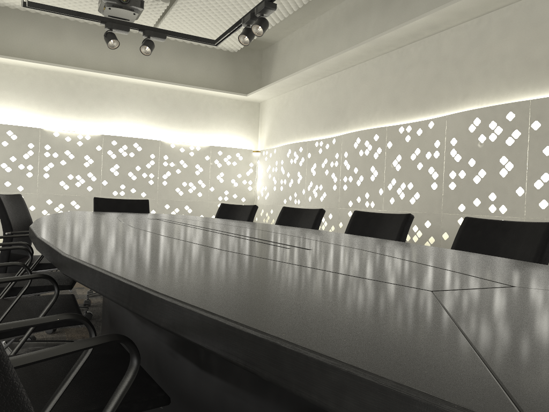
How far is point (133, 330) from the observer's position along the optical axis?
149 centimetres

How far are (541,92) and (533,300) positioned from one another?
241 centimetres

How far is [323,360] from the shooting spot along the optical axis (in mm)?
364

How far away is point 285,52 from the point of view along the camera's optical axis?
5402 millimetres

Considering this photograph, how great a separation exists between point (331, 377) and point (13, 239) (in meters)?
2.75

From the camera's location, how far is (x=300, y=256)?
105cm

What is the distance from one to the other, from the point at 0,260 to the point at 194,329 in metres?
2.53

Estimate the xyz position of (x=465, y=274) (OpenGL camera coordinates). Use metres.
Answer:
(0.35, -0.13, -0.88)

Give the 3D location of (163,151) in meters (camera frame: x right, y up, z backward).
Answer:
(-1.24, 0.61, -5.29)

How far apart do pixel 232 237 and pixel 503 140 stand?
6.44 ft

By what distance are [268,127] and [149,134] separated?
139cm

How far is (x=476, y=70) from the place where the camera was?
9.96 ft

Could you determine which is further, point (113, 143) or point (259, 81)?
point (259, 81)

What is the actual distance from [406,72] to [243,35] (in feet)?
4.16

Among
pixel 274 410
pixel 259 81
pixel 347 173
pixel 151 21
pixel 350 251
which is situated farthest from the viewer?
pixel 259 81

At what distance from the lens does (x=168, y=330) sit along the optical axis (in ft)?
1.81

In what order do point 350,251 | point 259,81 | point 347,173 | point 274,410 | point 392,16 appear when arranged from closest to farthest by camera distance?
point 274,410, point 350,251, point 392,16, point 347,173, point 259,81

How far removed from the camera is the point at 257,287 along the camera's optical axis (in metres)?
0.65

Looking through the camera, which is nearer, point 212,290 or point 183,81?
point 212,290

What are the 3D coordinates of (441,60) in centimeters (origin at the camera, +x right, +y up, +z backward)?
(116, 101, -330)

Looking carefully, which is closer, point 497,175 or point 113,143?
point 497,175

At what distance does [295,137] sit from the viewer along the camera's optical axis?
16.8ft

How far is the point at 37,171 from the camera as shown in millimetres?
4725
